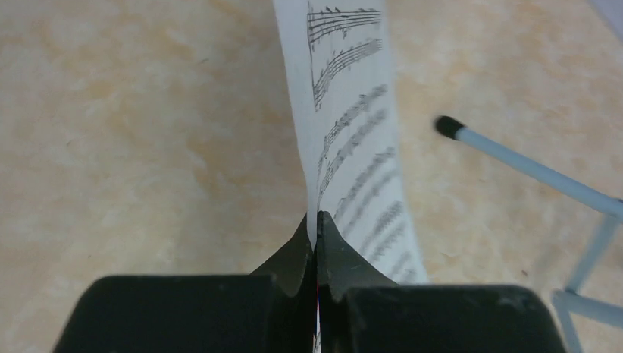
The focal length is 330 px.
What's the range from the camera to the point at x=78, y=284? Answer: 8.9 inches.
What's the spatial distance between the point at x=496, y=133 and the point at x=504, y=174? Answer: 1.8 inches.
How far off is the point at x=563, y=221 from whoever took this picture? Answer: 15.7 inches.
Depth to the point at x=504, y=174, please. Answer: 14.4 inches.
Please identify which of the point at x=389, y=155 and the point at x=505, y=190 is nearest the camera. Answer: The point at x=389, y=155.
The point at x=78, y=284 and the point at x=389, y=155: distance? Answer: 10.5 inches.
